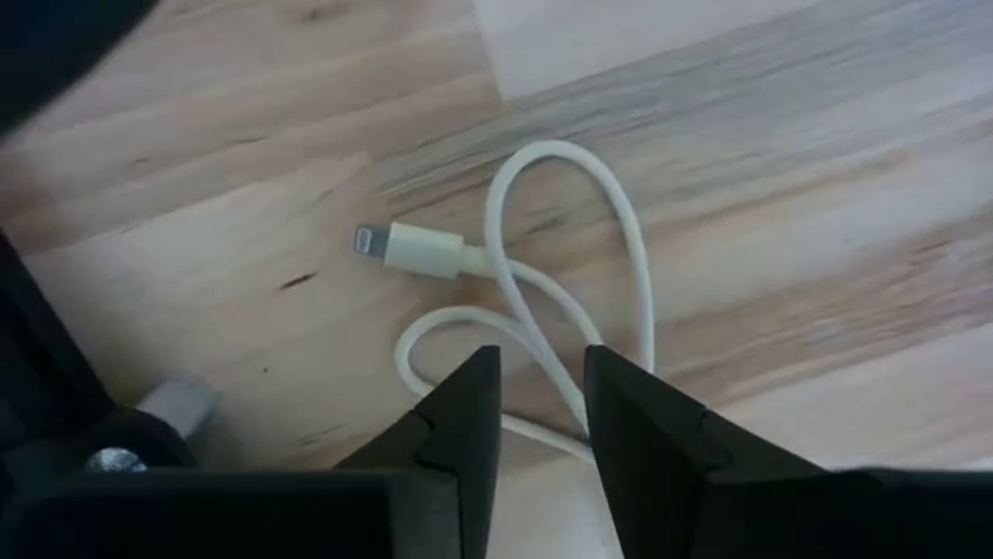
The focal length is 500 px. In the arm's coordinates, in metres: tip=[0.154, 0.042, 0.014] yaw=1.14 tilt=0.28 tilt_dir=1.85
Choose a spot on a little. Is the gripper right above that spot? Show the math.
Little: pixel (542, 435)
Spot straight below the gripper: (534, 358)
Offset right in the image ~ 0.002 m
Offset up in the image ~ -0.022 m
Image right, in the arm's axes = (cos(yaw), sin(yaw)) = (cos(1.14), sin(1.14)) = (0.418, 0.909)
Image up, in the arm's axes = (-sin(yaw), cos(yaw)) = (-0.909, 0.418)
Move = offset right * image right + offset up * image up = 0.002 * (0.418, 0.909) + (-0.022) * (-0.909, 0.418) = (0.021, -0.007) m
Target = tip + move = (0.154, 0.042) + (0.021, -0.007) = (0.175, 0.035) m
Distance to move = sqrt(0.021**2 + (-0.007)**2) = 0.022 m
Lined up (within 0.02 m)? 0.022 >= 0.02, so no
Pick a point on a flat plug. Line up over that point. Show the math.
Flat plug: pixel (407, 246)
Spot straight below the gripper: (534, 358)
Offset right in the image ~ -0.029 m
Offset up in the image ~ 0.026 m
Image right, in the arm's axes = (cos(yaw), sin(yaw)) = (cos(1.14), sin(1.14)) = (0.418, 0.909)
Image up, in the arm's axes = (-sin(yaw), cos(yaw)) = (-0.909, 0.418)
Move = offset right * image right + offset up * image up = -0.029 * (0.418, 0.909) + 0.026 * (-0.909, 0.418) = (-0.036, -0.015) m
Target = tip + move = (0.154, 0.042) + (-0.036, -0.015) = (0.118, 0.027) m
Distance to move = sqrt((-0.036)**2 + (-0.015)**2) = 0.039 m
Lined up already (within 0.02 m)? 0.039 >= 0.02, so no
